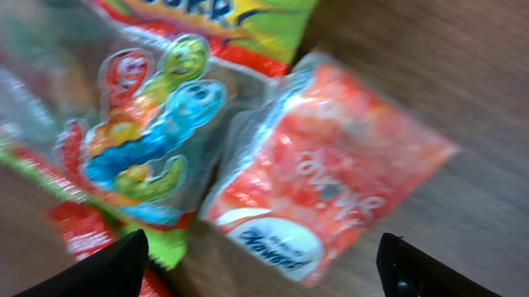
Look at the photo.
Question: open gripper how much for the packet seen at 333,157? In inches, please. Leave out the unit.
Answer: 2.5

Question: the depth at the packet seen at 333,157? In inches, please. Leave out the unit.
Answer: 3.2

